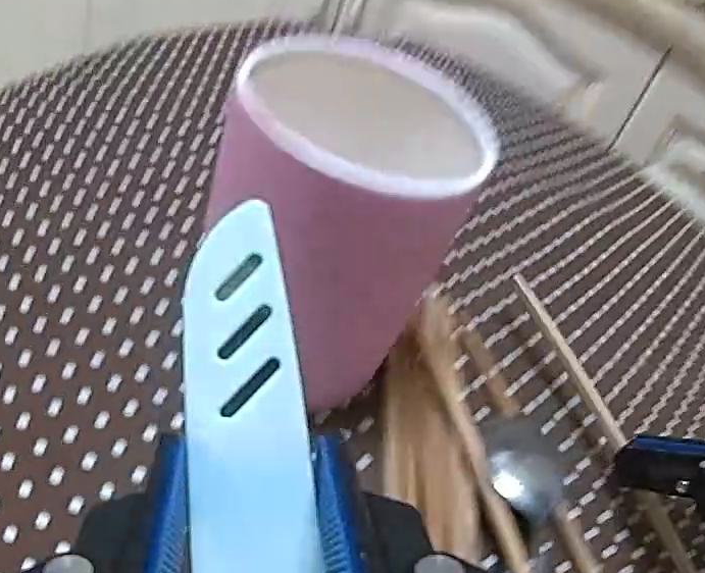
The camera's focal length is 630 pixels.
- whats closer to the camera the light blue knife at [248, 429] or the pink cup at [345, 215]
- The light blue knife.
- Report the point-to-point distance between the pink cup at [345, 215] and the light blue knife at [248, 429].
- 6.7 centimetres.
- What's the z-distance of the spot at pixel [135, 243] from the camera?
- 26.3 centimetres.
